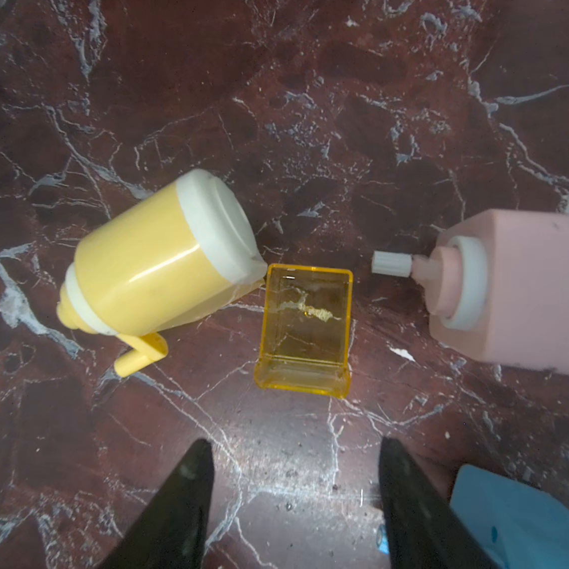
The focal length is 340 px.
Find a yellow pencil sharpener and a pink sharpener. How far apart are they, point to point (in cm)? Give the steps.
Yellow pencil sharpener: at (154, 269), depth ≈ 12.6 cm
Pink sharpener: at (567, 300), depth ≈ 11.3 cm
Gap across the image ≈ 14.4 cm
Depth gap = 12.6 - 11.3 = 1.3 cm
Straight-line distance = sqrt(gap across the image^2 + depth gap^2) = sqrt(14.4^2 + 1.3^2) = 14.5 cm
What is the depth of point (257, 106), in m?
0.21
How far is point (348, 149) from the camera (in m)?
0.20
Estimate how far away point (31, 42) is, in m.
0.23
